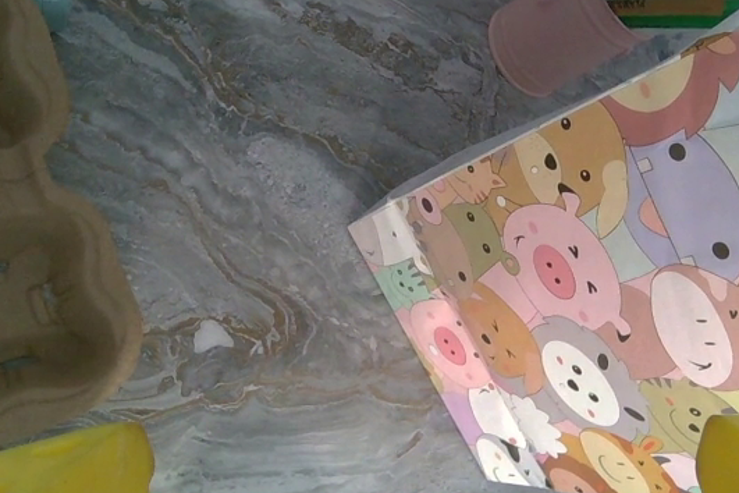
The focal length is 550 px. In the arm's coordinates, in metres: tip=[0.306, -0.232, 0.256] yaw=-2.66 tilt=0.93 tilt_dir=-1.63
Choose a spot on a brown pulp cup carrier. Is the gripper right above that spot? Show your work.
Brown pulp cup carrier: pixel (52, 330)
Going straight down, the gripper lands at: (156, 428)
Gap right in the image ≈ -0.053 m
Gap up in the image ≈ 0.045 m
Image right, in the arm's axes = (cos(yaw), sin(yaw)) = (cos(-2.66), sin(-2.66)) = (-0.886, -0.463)
Image up, in the arm's axes = (-sin(yaw), cos(yaw)) = (0.463, -0.886)
Move = gap right * image right + gap up * image up = -0.053 * (-0.886, -0.463) + 0.045 * (0.463, -0.886) = (0.068, -0.015) m
Target = tip + move = (0.306, -0.232) + (0.068, -0.015) = (0.374, -0.247) m
Distance to move = sqrt(0.068^2 + (-0.015)^2) = 0.070 m
Lined up (within 0.02 m)? 0.070 >= 0.02, so no
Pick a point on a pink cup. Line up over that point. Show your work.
Pink cup: pixel (560, 28)
Going straight down, the gripper lands at: (156, 428)
Gap right in the image ≈ 0.248 m
Gap up in the image ≈ 0.308 m
Image right, in the arm's axes = (cos(yaw), sin(yaw)) = (cos(-2.66), sin(-2.66)) = (-0.886, -0.463)
Image up, in the arm's axes = (-sin(yaw), cos(yaw)) = (0.463, -0.886)
Move = gap right * image right + gap up * image up = 0.248 * (-0.886, -0.463) + 0.308 * (0.463, -0.886) = (-0.077, -0.388) m
Target = tip + move = (0.306, -0.232) + (-0.077, -0.388) = (0.229, -0.620) m
Distance to move = sqrt((-0.077)^2 + (-0.388)^2) = 0.396 m
Lined up before moving (within 0.02 m)? 0.396 >= 0.02, so no
